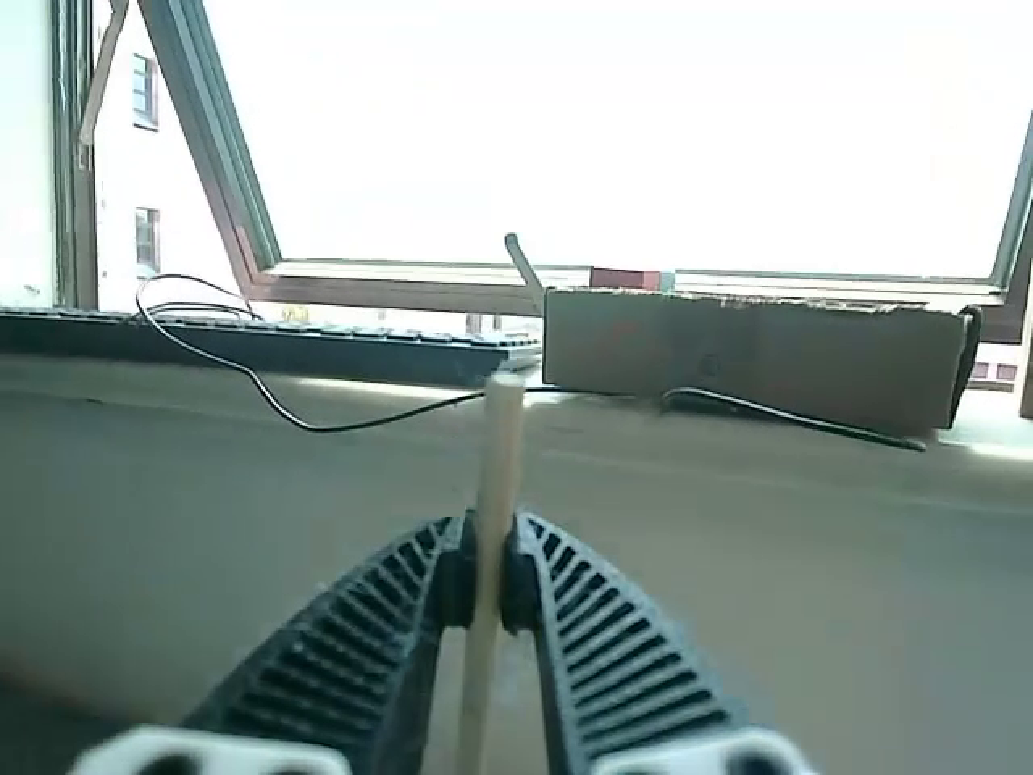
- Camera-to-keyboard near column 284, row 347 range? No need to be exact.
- Roughly 40 cm from the viewpoint.
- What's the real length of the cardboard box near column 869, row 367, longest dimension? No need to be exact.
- close to 17 cm
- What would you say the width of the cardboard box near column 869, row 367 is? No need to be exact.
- My estimate is 4 cm.
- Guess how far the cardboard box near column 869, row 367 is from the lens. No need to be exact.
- Depth: 29 cm.
